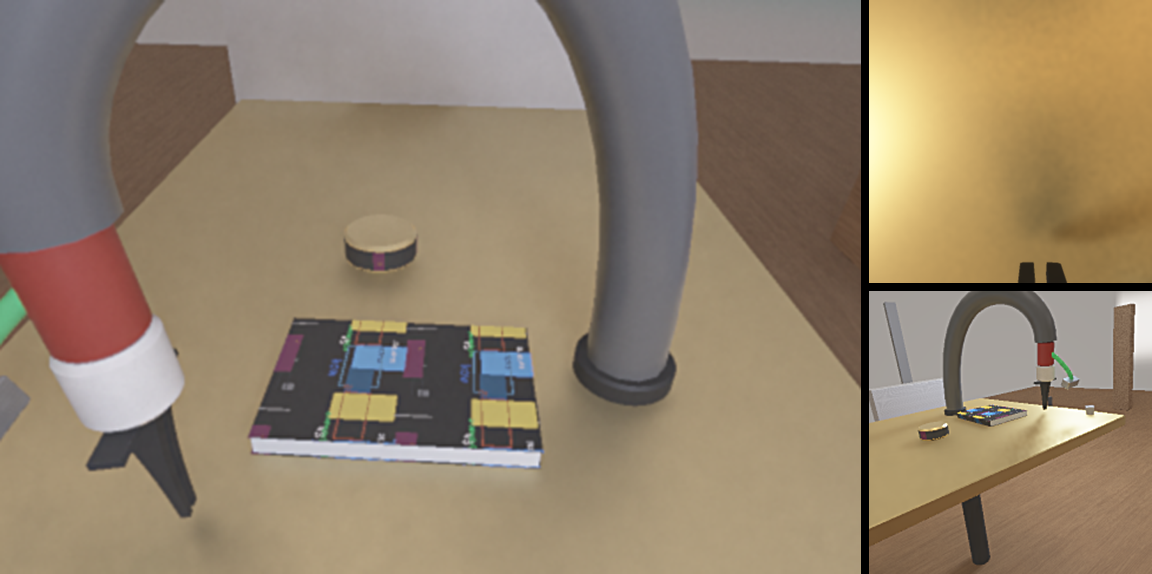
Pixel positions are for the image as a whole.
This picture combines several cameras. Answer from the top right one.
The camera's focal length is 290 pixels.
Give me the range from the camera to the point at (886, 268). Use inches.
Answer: approx. 5.3 inches
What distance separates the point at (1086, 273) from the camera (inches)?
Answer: approx. 5.1 inches
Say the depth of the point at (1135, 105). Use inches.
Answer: approx. 3.7 inches
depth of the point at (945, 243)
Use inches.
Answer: approx. 4.9 inches
